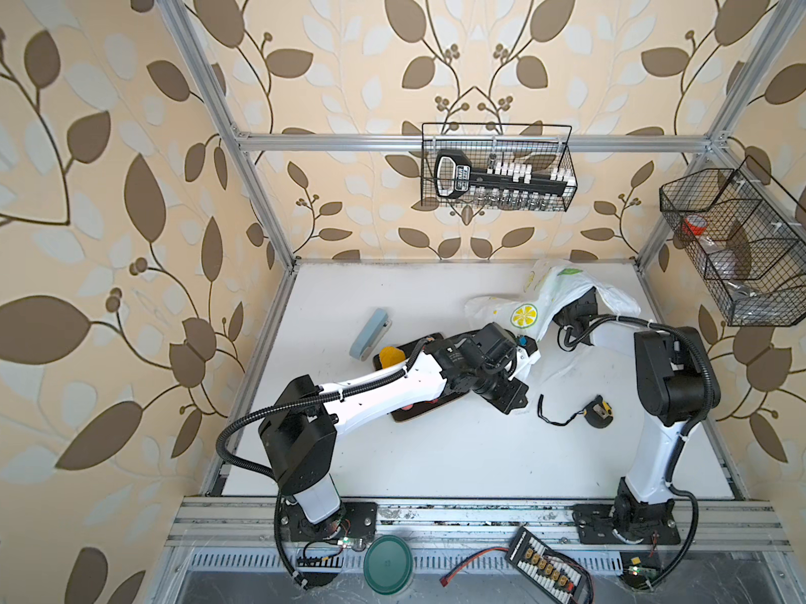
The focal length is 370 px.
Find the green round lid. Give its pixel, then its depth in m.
(389, 564), 0.625 m
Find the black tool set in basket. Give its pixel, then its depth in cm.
(511, 182), 83.2 cm
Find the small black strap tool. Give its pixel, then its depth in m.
(598, 413), 0.877 m
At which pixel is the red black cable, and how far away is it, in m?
(472, 559), 0.718 m
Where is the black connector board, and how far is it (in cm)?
(541, 565), 69.5 cm
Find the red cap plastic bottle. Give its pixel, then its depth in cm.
(728, 258), 80.1 cm
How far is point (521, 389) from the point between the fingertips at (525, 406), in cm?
11.1
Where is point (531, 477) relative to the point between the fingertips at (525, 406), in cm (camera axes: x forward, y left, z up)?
6.8, -2.9, -17.9
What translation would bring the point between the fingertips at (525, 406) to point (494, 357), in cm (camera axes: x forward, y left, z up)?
-12.9, 8.2, 12.1
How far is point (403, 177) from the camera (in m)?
1.022
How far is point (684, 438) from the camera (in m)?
0.554
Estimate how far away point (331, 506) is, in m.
0.624
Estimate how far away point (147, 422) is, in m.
0.677
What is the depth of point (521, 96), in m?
0.861
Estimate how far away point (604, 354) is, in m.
0.901
